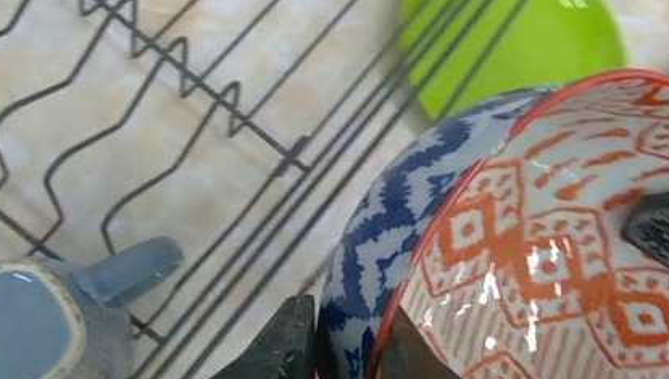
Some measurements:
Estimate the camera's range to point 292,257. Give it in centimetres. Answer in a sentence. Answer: The z-distance from the camera to point 292,257 is 36.4 cm.
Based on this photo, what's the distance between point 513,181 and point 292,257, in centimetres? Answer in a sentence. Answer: distance from point 513,181 to point 292,257 is roughly 21.1 cm
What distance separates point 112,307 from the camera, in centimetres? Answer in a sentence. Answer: From the viewpoint of this photo, point 112,307 is 25.6 cm away.
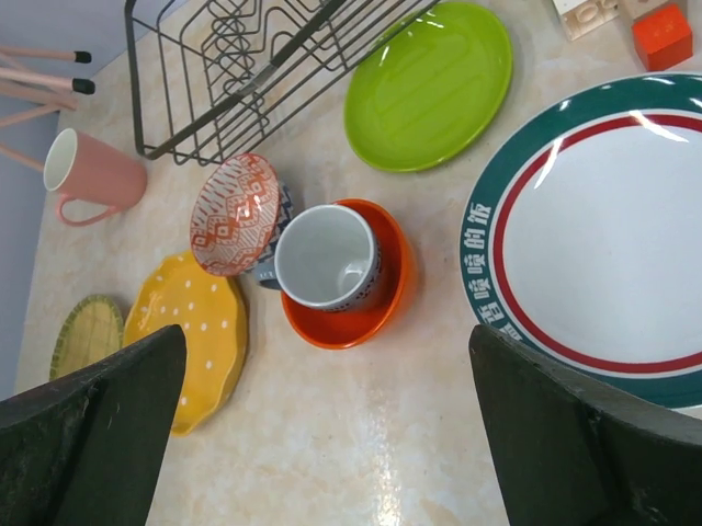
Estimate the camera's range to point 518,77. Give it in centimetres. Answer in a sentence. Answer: The z-distance from the camera to point 518,77 is 36.1 cm.
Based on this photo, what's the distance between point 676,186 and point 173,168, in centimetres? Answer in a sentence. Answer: distance from point 676,186 to point 173,168 is roughly 54.0 cm
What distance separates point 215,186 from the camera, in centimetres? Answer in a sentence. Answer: From the viewpoint of this photo, point 215,186 is 46.7 cm away.
